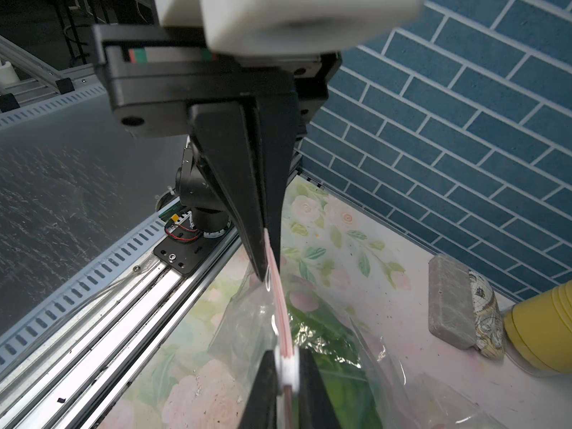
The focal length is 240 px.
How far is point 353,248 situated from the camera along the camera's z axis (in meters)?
0.507

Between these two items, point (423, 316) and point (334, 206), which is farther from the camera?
point (334, 206)

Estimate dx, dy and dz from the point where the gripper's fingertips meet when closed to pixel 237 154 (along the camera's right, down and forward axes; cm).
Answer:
(-1.8, -7.5, 0.2)

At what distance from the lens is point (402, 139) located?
507mm

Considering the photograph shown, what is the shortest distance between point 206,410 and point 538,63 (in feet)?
2.097

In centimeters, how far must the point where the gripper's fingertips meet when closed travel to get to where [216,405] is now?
27.3

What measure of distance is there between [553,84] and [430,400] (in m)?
0.479

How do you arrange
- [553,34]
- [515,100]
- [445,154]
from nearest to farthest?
[553,34]
[515,100]
[445,154]

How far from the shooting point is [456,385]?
39.2 centimetres

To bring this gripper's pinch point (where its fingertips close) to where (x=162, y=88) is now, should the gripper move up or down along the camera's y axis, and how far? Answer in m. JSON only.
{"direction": "up", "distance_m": 0.093}

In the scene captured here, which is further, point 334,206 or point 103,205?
point 334,206

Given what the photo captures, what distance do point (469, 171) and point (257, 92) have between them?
0.535 m

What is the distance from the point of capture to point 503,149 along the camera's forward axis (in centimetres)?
43.9

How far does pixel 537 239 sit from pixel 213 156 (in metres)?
0.668

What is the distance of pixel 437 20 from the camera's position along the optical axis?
389 mm

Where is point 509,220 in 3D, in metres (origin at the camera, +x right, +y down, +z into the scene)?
(0.451, 0.012, 0.496)

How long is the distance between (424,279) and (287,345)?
0.519 meters

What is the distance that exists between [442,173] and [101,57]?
1.880 feet

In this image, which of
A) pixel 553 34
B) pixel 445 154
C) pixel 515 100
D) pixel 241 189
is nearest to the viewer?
pixel 241 189

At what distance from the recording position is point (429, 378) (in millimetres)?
387

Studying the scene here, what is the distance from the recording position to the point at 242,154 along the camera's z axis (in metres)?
0.096

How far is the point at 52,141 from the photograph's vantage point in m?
0.457

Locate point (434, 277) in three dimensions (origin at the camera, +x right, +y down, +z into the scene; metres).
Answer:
(0.302, 0.121, 0.493)

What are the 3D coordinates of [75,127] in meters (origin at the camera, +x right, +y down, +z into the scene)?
(-0.433, -0.165, 0.491)

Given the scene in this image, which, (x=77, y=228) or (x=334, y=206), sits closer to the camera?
(x=77, y=228)

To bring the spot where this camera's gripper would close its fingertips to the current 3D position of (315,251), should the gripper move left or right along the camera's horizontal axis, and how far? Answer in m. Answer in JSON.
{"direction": "right", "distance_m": 0.059}

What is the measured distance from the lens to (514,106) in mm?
403
